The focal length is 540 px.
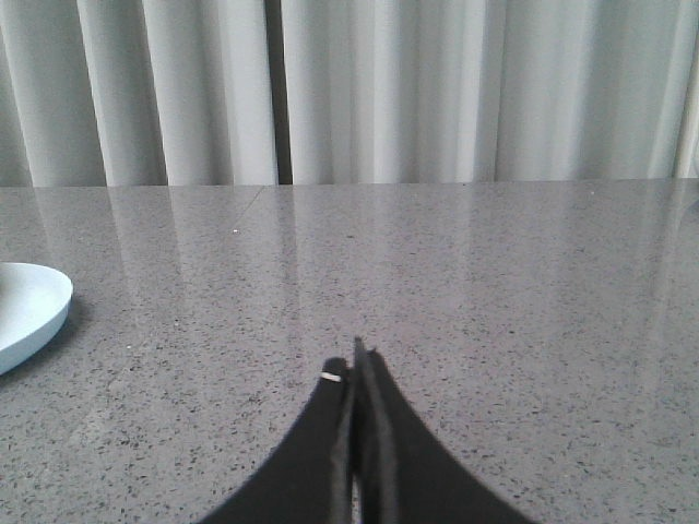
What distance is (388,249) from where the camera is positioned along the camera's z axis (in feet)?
1.606

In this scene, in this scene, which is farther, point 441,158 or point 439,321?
point 441,158

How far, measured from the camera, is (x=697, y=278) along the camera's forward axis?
414 millimetres

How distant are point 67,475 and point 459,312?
24.8cm

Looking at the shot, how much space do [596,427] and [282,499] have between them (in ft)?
0.781

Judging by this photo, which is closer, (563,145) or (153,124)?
(563,145)

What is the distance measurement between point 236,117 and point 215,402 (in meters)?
0.520

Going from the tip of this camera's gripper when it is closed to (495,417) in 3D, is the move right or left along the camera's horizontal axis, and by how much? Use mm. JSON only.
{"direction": "right", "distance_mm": 71}

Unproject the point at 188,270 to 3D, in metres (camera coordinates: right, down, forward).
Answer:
(-0.134, 0.018, 0.457)

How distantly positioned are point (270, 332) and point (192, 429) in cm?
9.7

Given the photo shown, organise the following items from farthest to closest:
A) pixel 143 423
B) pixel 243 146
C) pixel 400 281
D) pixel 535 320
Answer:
1. pixel 243 146
2. pixel 400 281
3. pixel 535 320
4. pixel 143 423

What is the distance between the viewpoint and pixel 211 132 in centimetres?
75.8

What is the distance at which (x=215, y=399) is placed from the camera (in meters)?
0.287

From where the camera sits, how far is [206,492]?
22.8 cm

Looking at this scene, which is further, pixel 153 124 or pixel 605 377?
pixel 153 124

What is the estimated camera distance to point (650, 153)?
0.711m

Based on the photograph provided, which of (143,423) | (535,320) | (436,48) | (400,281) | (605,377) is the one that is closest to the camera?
(143,423)

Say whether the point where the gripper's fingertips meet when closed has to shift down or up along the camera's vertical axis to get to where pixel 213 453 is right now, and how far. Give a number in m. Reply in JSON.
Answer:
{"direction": "down", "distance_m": 0.062}

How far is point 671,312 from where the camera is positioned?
0.365 metres

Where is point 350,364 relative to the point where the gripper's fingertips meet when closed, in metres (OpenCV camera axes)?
(-0.001, 0.033, 0.186)

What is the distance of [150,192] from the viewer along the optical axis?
0.708 meters

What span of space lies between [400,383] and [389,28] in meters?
0.497

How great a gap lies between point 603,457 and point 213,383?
7.79 inches

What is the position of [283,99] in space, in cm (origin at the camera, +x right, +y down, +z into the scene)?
(-8.4, -20.1, 72.3)

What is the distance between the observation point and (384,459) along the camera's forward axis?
0.246 ft

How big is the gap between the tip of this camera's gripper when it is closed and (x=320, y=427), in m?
0.034

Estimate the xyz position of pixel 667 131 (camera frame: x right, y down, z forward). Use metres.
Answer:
(0.413, -0.151, 0.697)
